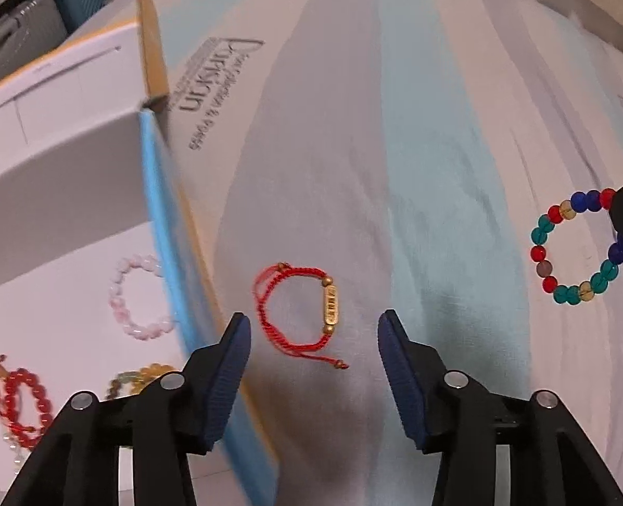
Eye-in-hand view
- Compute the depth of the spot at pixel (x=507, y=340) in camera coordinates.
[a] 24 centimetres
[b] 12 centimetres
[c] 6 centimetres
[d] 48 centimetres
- [a] 24 centimetres
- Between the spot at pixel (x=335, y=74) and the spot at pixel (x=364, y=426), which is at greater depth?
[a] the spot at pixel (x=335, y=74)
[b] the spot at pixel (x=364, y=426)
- [a] the spot at pixel (x=335, y=74)
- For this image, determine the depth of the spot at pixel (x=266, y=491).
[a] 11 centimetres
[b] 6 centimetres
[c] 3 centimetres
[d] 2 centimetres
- [a] 11 centimetres
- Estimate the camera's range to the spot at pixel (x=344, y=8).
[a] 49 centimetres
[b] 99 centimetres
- [a] 49 centimetres
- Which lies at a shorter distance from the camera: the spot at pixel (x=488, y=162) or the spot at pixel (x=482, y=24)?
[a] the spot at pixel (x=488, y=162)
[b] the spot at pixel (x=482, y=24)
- [a] the spot at pixel (x=488, y=162)
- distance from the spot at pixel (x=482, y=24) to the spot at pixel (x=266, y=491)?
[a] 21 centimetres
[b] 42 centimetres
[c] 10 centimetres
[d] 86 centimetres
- [d] 86 centimetres
